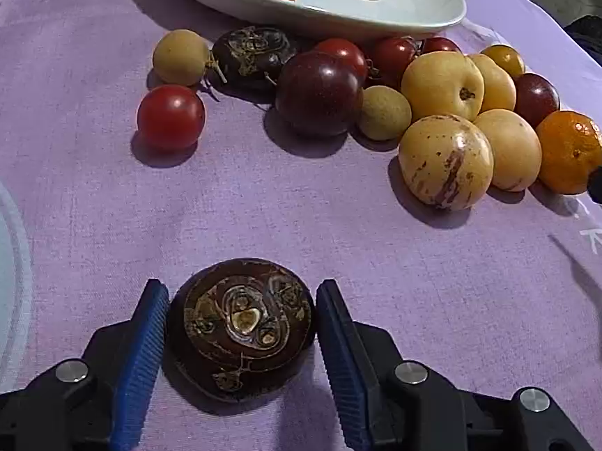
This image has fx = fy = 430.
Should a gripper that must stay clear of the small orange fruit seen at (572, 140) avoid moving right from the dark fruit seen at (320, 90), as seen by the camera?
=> yes
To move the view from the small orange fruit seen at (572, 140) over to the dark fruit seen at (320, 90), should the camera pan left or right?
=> left
